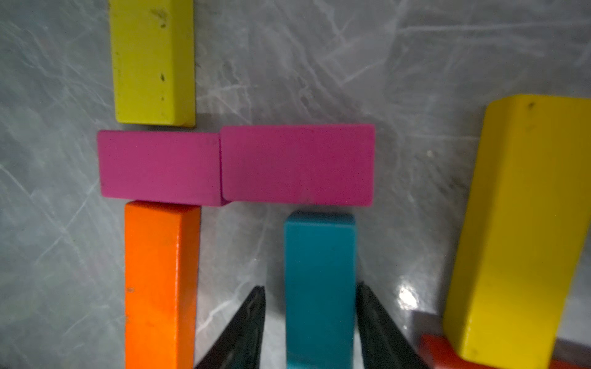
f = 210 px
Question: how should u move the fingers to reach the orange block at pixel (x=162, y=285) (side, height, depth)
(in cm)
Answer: 6.6 centimetres left / 0.4 centimetres up / 0.3 centimetres forward

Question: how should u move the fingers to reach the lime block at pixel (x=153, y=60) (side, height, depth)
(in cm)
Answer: 6.1 centimetres left / 9.1 centimetres up / 3.2 centimetres forward

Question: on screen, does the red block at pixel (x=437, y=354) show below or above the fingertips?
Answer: below

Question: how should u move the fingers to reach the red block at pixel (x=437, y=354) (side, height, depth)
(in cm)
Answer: 5.4 centimetres right / 0.8 centimetres down / 1.7 centimetres back

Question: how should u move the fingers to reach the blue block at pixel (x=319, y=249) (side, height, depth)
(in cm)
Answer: 0.6 centimetres right / 2.8 centimetres up / 0.0 centimetres back

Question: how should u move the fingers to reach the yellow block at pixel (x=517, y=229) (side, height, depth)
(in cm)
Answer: 7.2 centimetres right / 4.2 centimetres up / 0.6 centimetres back

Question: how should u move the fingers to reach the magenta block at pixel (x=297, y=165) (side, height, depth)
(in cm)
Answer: 0.2 centimetres left / 5.7 centimetres up / 1.1 centimetres forward

